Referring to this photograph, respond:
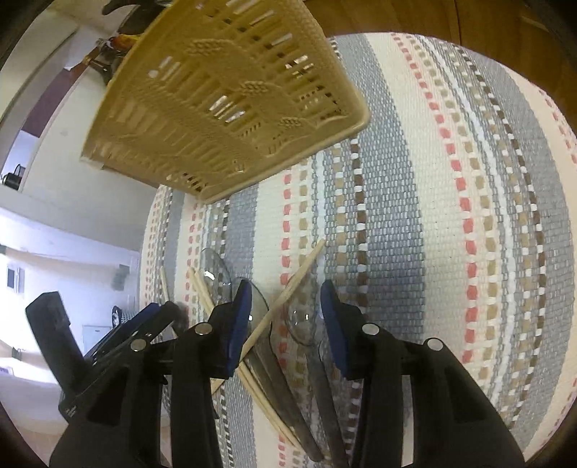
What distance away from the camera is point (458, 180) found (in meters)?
0.10

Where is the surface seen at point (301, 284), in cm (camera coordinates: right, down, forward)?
(1.0, 3.4, 15.0)

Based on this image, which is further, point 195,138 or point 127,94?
point 195,138

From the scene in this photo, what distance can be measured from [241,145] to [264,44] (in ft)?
0.26

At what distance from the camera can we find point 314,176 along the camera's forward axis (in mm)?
162

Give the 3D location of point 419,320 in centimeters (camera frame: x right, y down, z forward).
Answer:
(7.6, 4.9, 10.4)

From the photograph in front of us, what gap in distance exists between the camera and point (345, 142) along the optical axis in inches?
6.04

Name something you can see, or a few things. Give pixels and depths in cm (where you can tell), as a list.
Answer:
- clear plastic spoons (301, 323)
- slanted chopstick (292, 284): 15.4 cm

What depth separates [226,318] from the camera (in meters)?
0.09

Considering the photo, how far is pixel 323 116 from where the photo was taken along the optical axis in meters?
0.14

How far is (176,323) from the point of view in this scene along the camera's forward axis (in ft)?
0.71

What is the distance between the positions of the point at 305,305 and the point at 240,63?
5.97 inches

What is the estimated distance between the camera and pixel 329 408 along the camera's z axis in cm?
11.6

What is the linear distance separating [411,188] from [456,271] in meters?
0.06

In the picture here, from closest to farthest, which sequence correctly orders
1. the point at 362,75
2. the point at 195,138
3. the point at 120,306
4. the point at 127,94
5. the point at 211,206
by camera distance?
the point at 127,94, the point at 195,138, the point at 362,75, the point at 211,206, the point at 120,306

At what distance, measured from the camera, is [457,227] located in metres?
0.10

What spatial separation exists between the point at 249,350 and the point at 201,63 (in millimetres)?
195

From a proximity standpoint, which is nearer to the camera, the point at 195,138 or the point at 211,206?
the point at 195,138
